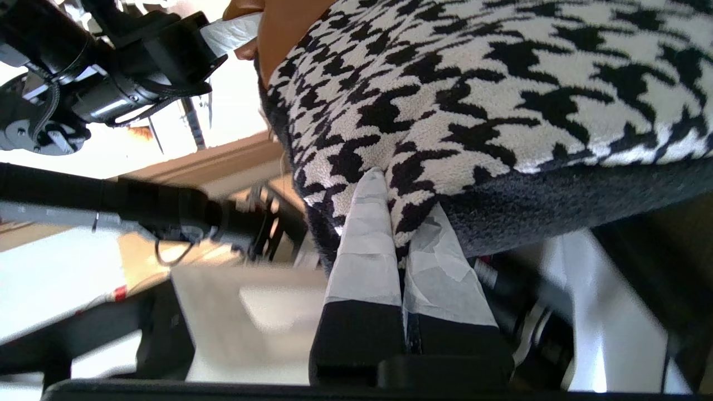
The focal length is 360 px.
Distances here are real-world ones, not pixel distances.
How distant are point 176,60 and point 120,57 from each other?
0.06 meters

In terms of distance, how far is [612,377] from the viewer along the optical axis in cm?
41.4

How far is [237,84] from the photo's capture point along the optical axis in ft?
6.74

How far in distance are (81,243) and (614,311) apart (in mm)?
1429

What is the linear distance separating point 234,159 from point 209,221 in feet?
3.35

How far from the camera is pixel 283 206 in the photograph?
632mm

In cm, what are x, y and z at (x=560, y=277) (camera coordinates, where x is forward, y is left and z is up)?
(42.2, -23.9, -9.1)

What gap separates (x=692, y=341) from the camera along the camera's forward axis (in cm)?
35.1

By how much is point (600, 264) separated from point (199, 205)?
1.756 ft

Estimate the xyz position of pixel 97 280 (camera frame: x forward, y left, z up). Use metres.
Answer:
(1.192, 0.873, -0.269)

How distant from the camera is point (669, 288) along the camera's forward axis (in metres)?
0.36

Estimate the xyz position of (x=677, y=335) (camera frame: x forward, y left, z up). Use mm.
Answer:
(351, -315, -133)

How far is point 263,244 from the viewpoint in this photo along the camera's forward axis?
0.63 metres

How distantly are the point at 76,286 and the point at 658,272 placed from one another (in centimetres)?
147.7

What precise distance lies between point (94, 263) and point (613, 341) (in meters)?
1.41

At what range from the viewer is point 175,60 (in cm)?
35.7

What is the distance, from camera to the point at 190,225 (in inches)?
21.20

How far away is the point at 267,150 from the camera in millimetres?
1609
